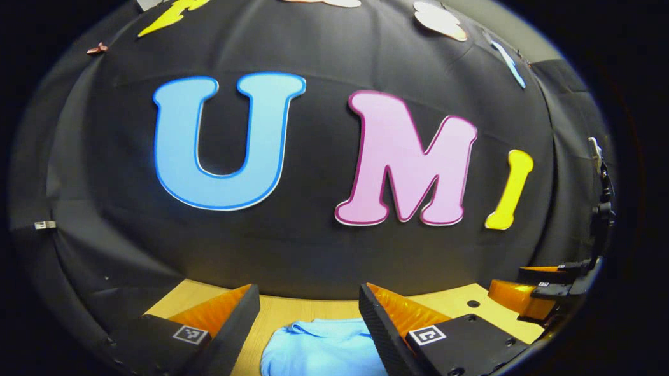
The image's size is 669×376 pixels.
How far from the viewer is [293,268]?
424 mm

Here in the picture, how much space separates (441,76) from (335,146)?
363 millimetres

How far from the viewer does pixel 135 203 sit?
0.300 metres

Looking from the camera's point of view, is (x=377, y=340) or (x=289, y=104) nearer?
(x=377, y=340)

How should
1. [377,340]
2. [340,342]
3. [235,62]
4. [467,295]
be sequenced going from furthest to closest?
[467,295] → [340,342] → [235,62] → [377,340]

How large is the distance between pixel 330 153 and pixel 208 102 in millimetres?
265

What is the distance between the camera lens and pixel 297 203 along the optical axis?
373mm

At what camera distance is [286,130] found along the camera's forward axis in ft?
1.123

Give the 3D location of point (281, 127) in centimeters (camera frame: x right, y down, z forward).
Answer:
(-9.1, -12.4, 34.0)

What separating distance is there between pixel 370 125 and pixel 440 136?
0.170 metres

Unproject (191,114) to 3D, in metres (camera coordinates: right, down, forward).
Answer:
(-0.269, -0.168, 0.298)

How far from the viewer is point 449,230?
17.73 inches

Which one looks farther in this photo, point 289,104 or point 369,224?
point 369,224

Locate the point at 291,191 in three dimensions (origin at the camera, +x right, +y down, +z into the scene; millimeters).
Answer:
(-79, 6, 366)

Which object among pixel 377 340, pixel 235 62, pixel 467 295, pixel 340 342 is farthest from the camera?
pixel 467 295

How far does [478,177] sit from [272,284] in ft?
2.031

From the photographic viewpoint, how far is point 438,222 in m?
0.432

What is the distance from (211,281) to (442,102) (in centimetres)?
79.0

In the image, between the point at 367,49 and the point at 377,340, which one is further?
the point at 367,49

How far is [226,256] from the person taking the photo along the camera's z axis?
1.295ft

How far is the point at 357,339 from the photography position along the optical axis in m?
0.358

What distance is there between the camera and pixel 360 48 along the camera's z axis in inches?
13.61

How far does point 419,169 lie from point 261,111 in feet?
1.101
